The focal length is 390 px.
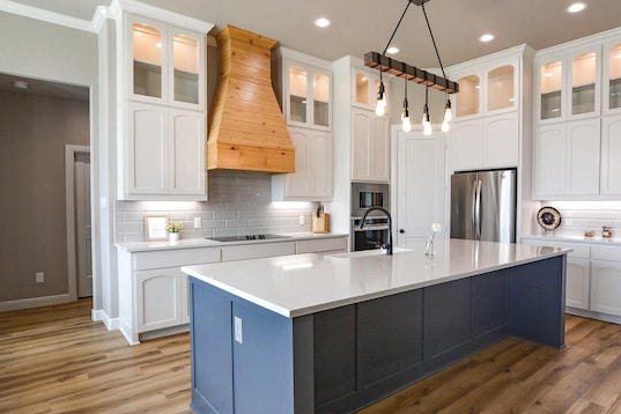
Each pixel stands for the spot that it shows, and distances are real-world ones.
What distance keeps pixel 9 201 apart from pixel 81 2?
8.23 ft

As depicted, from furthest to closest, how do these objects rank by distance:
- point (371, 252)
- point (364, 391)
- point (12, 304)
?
point (12, 304)
point (371, 252)
point (364, 391)

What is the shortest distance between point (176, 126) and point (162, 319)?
179cm

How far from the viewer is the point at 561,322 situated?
123 inches

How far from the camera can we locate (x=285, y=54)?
4546mm

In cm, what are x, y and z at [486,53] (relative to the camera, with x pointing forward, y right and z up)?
(452, 207, 180)

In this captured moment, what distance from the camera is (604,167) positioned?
393 centimetres

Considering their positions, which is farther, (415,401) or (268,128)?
(268,128)

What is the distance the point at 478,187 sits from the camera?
4.62 meters

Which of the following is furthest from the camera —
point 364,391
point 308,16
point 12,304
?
point 12,304

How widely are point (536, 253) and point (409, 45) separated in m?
2.65

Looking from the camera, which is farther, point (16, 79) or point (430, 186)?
point (430, 186)

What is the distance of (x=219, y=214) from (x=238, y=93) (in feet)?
4.37

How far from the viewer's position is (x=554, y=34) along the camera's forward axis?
3935mm

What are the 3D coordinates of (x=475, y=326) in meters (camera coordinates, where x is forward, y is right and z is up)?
(3.09, 1.34, -0.97)

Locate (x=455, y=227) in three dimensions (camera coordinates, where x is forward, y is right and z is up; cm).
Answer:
(484, 183, -26)

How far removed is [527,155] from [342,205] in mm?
2239

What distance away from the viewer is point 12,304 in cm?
469

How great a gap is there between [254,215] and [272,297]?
3.14 meters

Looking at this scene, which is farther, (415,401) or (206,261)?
(206,261)

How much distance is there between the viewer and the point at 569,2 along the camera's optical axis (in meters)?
3.29

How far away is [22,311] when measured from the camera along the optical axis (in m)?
4.59

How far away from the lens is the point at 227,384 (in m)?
1.99
